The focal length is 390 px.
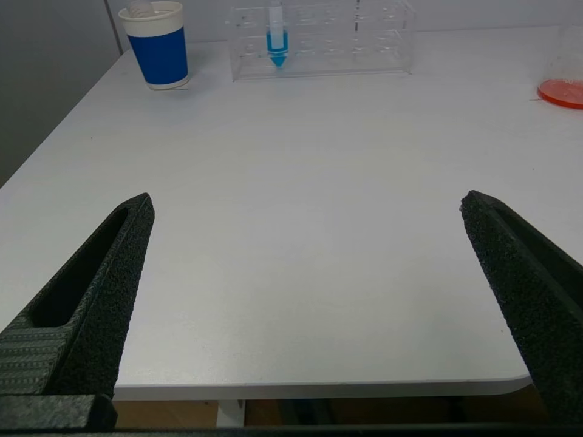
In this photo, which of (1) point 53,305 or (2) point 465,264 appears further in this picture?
(2) point 465,264

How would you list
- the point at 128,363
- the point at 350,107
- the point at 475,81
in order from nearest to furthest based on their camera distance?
the point at 128,363, the point at 350,107, the point at 475,81

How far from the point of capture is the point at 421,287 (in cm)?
26.1

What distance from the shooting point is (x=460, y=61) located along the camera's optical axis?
0.547m

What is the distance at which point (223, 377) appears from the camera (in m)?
0.220

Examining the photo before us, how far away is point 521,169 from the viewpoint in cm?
35.2

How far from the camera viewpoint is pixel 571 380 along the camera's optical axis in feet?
0.248

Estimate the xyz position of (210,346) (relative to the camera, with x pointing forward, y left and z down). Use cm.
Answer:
(23.4, 4.9, 7.7)

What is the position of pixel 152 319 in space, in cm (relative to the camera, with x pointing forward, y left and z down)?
(24.9, 8.9, 6.5)

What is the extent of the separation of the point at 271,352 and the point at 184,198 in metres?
0.167

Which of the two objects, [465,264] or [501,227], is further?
[465,264]

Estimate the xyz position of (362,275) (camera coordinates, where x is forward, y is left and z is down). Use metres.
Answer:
(0.270, -0.048, 0.039)

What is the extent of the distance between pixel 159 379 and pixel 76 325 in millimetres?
166

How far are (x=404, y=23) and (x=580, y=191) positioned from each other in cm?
43.9

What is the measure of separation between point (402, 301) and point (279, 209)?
0.124m

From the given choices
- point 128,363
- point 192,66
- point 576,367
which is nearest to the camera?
point 576,367

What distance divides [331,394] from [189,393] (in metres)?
0.080

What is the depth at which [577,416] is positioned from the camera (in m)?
0.073

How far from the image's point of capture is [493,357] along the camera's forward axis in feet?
0.731

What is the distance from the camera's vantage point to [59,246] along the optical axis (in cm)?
30.1

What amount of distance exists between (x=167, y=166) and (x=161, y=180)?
0.075ft

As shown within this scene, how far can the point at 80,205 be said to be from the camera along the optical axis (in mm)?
338
